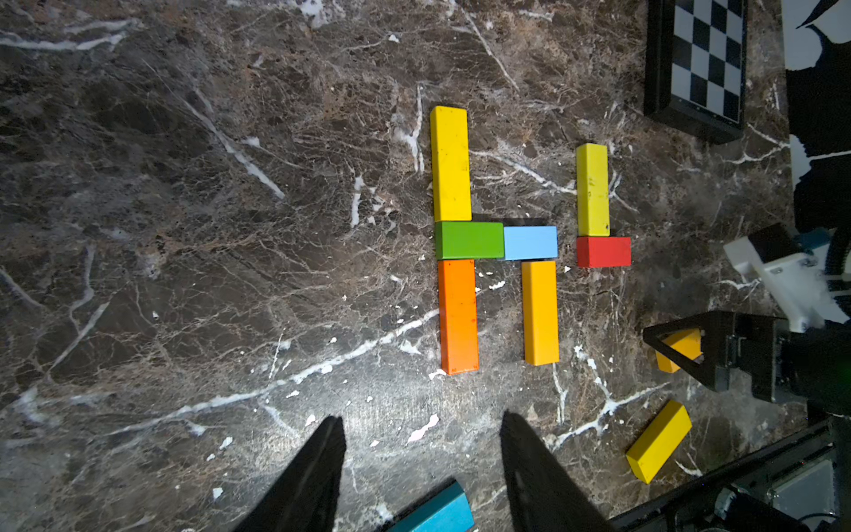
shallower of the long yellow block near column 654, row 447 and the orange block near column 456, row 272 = the orange block
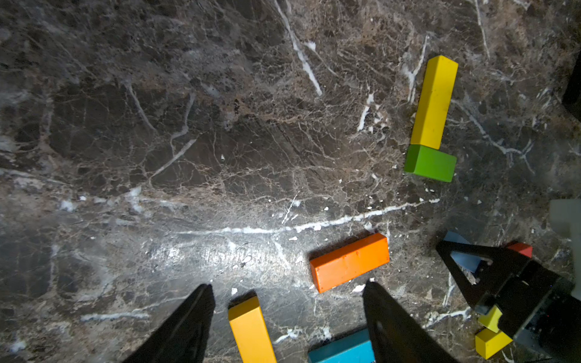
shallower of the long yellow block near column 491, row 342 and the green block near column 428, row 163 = the green block
